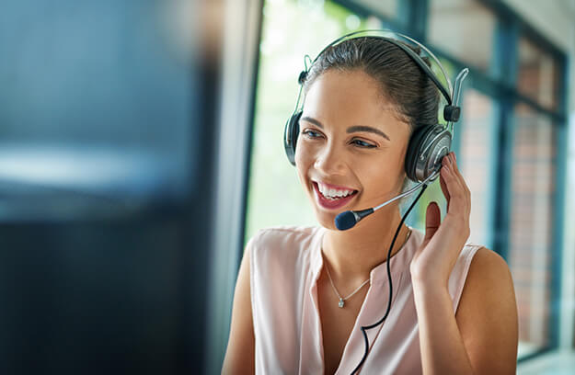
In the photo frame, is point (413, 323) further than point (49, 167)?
No

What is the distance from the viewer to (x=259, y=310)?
105 cm

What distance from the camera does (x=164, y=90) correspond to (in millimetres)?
1629

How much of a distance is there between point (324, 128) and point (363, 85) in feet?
0.37

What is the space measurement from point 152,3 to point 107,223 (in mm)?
781

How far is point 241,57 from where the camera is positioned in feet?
6.47

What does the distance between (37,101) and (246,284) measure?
2.37 feet

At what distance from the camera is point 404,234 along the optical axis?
1.05 m

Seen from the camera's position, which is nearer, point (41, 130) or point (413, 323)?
point (413, 323)

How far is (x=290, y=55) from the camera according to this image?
2178 millimetres

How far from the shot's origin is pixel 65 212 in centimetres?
126

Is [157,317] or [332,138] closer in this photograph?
[332,138]

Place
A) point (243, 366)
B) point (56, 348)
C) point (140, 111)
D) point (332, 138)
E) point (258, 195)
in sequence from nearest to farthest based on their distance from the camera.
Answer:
point (332, 138), point (243, 366), point (56, 348), point (140, 111), point (258, 195)

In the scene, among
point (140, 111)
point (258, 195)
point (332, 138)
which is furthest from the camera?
point (258, 195)

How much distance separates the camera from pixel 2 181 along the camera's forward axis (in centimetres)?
110

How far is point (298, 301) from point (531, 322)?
1961 millimetres

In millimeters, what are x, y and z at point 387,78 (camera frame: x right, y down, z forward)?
(197, -215, 880)

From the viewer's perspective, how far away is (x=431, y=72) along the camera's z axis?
0.91 meters

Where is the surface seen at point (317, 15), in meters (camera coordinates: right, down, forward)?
(0.15, -0.85, 2.19)

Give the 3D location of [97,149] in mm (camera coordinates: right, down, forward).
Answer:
(-570, -114, 1338)

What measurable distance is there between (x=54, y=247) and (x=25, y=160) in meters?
0.25

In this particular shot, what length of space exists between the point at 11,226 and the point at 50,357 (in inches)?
15.2

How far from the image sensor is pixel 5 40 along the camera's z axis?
1.11 metres
